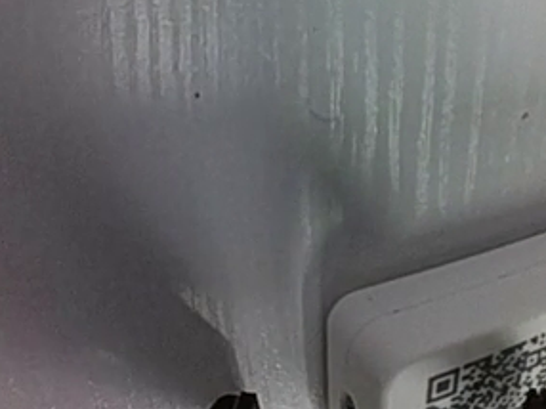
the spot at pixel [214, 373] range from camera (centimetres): 10
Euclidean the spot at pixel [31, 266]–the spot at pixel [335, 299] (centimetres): 5
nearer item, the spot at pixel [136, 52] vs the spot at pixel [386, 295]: spot at pixel [136, 52]
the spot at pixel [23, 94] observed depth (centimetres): 7
